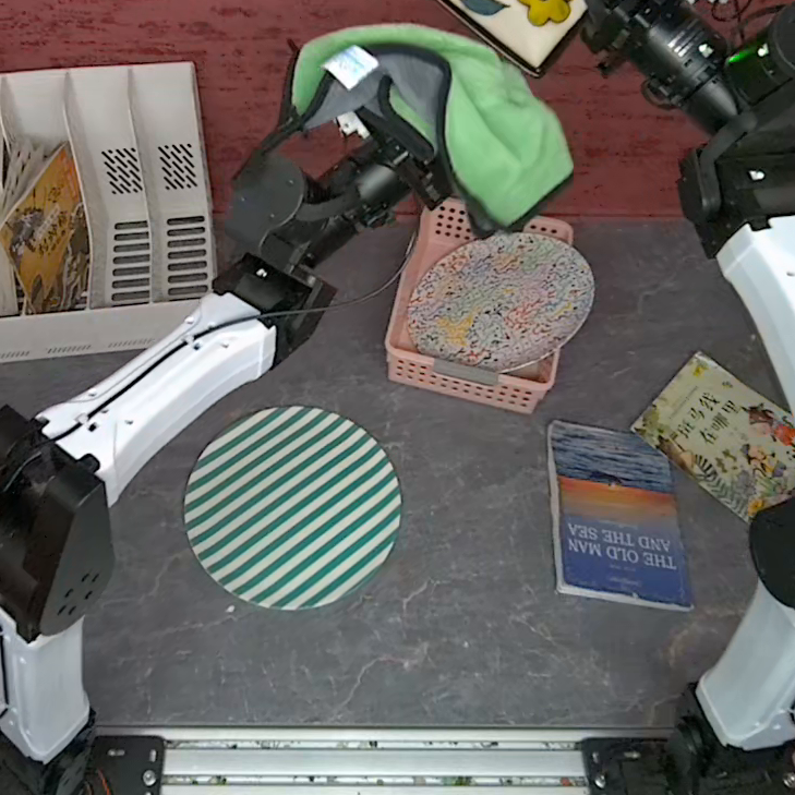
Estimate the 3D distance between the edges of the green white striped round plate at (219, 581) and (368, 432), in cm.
24.9
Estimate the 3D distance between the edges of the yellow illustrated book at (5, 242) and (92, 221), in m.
0.144
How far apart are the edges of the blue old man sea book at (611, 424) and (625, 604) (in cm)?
21.6
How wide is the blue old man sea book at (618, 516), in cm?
16.1
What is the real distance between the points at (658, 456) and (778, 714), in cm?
38.6
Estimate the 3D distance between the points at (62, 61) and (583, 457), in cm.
84.3
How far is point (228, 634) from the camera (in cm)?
84.1
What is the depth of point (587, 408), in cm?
102.8
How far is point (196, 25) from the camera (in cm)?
101.1
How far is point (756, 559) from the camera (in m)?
0.548
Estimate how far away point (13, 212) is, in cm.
91.7
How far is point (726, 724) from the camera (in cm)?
63.6
